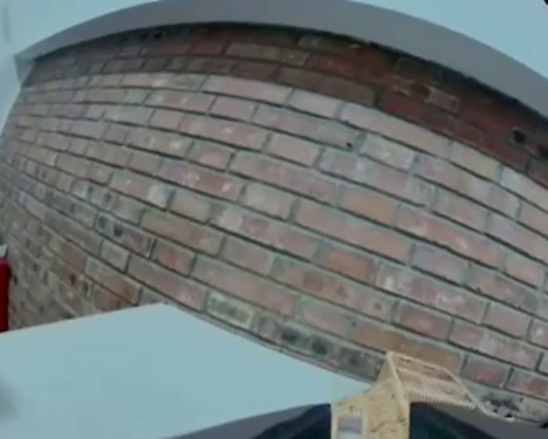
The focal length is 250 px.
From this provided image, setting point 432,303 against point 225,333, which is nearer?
point 432,303

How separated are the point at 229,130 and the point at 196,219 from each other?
202mm

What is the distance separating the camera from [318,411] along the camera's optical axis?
78mm

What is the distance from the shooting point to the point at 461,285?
35.8cm

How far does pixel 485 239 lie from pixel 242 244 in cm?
47.7

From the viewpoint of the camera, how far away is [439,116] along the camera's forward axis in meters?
0.442

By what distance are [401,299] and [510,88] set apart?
487 millimetres

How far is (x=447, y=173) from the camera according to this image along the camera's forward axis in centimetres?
41.2

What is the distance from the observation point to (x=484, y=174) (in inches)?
15.25

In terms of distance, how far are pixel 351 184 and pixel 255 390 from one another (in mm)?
384

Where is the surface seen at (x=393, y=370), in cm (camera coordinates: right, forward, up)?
(14.7, 26.1, -19.7)

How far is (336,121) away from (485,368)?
0.589 metres

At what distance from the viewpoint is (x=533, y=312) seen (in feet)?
0.951

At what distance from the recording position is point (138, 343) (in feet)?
1.122

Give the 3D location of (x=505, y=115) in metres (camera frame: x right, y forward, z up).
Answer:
(0.468, 0.395, 0.270)

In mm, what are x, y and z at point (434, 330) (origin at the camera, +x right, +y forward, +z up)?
(284, 356, -196)

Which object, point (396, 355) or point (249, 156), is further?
point (249, 156)

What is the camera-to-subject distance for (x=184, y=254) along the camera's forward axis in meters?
0.551

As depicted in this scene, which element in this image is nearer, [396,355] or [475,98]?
[396,355]

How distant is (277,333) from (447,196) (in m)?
0.424

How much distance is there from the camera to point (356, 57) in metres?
0.529
